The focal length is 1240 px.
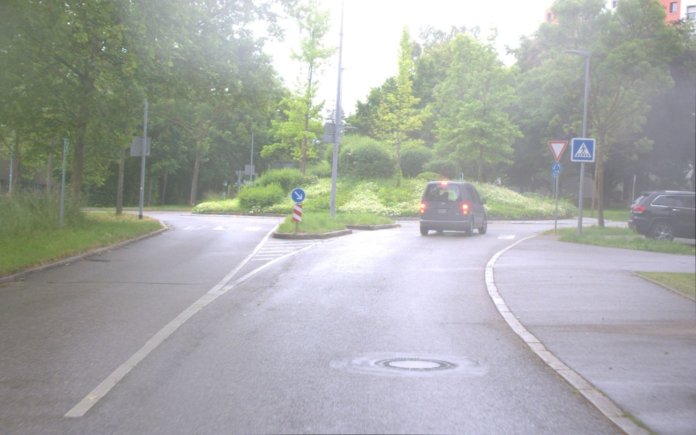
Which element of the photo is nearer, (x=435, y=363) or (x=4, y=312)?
(x=435, y=363)

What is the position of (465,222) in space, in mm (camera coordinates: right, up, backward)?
(3945, -308, -40738)

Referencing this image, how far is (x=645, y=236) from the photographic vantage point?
3955cm

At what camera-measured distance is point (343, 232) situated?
36880mm

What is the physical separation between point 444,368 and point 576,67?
3772 cm

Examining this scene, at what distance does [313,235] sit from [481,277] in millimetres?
13334

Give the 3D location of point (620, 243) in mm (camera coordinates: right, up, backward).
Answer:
(8493, -947, -38410)

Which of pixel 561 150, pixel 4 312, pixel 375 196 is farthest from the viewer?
pixel 375 196

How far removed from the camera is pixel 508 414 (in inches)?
349

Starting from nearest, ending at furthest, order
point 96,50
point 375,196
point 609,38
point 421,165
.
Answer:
point 96,50 < point 609,38 < point 375,196 < point 421,165

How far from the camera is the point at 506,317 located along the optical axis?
15900 mm

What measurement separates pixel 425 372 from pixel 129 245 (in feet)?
68.3

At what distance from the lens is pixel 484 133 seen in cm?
6436

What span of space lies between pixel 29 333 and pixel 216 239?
23335mm

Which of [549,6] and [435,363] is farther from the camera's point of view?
[549,6]

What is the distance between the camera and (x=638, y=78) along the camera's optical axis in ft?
147

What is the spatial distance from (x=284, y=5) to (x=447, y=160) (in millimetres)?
30666

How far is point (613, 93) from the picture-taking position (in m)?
39.5

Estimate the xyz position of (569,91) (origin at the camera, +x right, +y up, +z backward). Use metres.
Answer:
(8.29, 4.47, -46.02)

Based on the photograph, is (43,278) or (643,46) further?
(643,46)

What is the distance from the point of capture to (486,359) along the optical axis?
11.8 m

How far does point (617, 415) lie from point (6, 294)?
1124 centimetres

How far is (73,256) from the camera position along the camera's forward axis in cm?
2486
